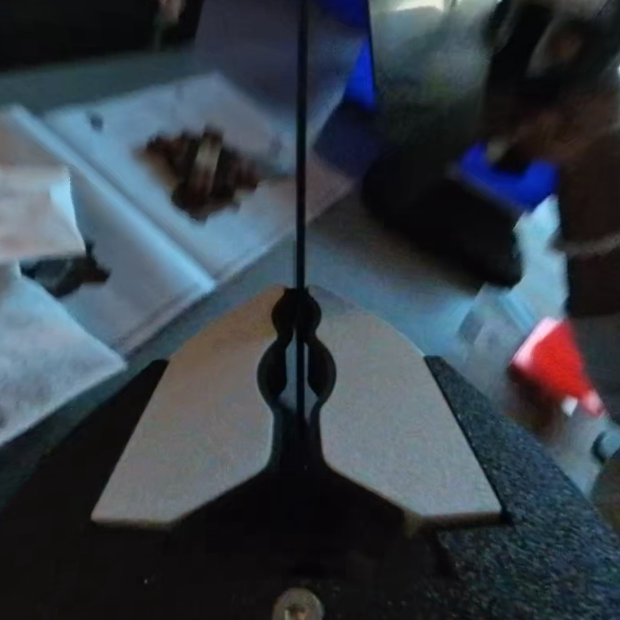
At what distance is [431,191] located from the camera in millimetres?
448

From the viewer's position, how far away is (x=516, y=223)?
0.53 m

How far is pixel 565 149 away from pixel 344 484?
0.919 feet

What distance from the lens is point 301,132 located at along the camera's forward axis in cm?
22.2

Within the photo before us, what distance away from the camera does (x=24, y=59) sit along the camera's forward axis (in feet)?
1.02

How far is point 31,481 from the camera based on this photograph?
6.8cm

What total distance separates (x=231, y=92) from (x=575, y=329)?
1.227 ft

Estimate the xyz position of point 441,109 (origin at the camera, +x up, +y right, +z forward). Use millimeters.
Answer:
(97, 64, 214)

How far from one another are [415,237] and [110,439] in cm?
36.0

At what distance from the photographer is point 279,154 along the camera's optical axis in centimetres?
39.9

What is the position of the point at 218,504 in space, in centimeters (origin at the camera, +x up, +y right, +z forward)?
(-3.0, -1.4, 6.5)

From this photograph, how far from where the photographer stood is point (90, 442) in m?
0.07

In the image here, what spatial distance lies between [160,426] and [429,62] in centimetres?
18.4

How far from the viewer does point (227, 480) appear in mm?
68

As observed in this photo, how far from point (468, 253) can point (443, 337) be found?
100mm

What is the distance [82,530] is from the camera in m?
0.06

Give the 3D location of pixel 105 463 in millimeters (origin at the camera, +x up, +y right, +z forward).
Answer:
(-26, -35, 71)
